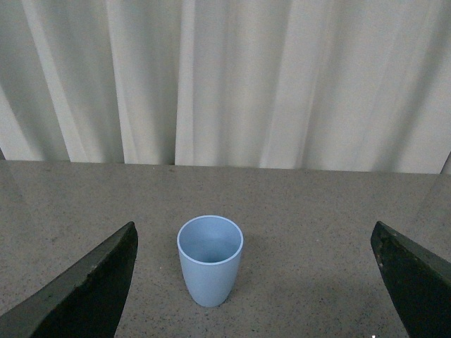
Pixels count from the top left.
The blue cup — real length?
11 cm
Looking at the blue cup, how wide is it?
7 cm
